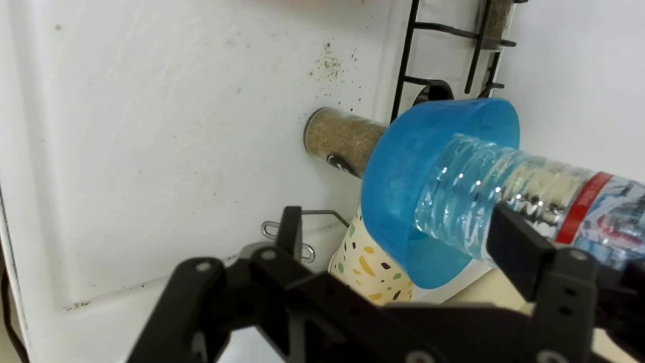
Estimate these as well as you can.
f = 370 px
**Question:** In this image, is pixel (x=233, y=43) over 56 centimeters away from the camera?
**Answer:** No.

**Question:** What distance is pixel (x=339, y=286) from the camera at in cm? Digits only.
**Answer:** 9

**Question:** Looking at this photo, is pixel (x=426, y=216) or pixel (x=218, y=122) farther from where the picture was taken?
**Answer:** pixel (x=218, y=122)

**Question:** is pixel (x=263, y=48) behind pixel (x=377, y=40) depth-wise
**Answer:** No.

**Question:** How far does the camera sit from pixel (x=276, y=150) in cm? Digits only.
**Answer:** 28

